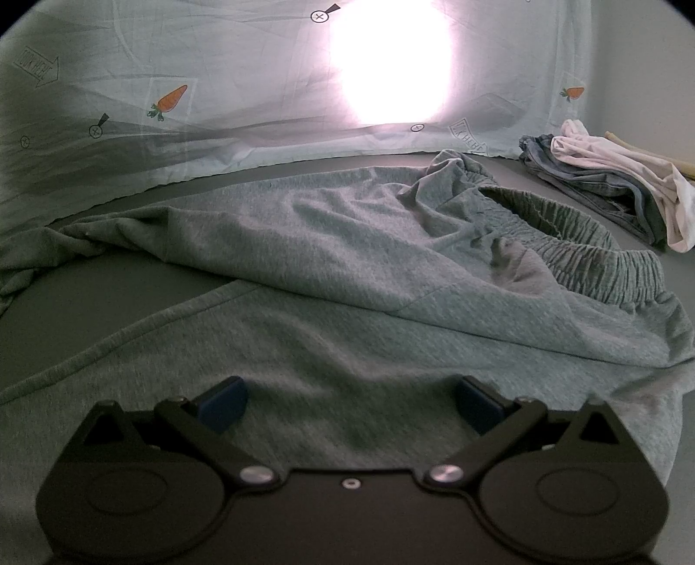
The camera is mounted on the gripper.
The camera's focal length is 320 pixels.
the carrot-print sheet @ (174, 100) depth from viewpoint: 14.8 inches.
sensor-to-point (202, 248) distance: 9.4 inches.
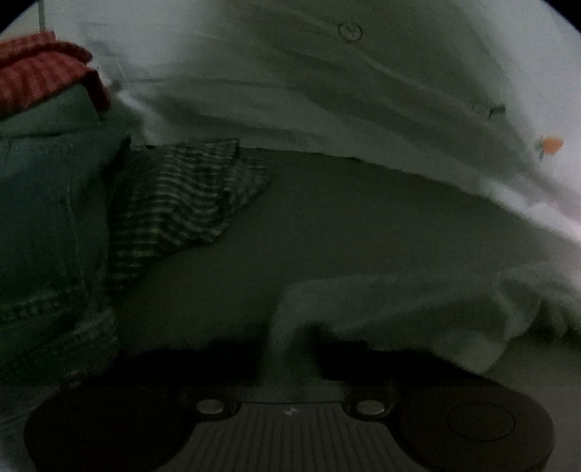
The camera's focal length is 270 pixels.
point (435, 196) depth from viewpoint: 13.2 inches.
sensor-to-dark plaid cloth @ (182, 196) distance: 8.6 inches.
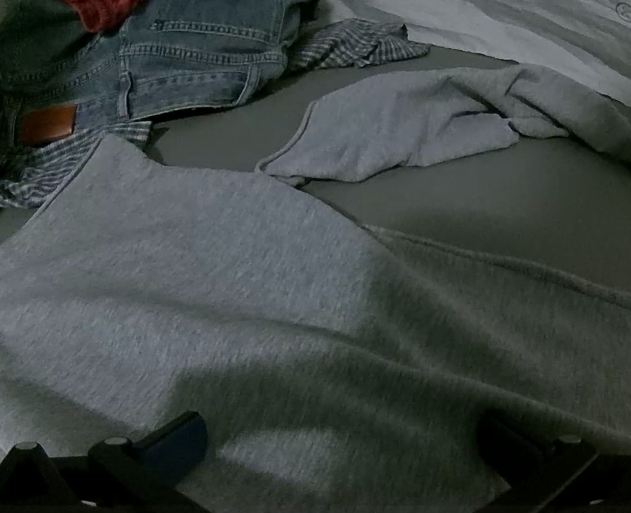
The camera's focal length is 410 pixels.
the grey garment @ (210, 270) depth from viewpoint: 8.1 inches.
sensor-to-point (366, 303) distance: 6.9 inches.
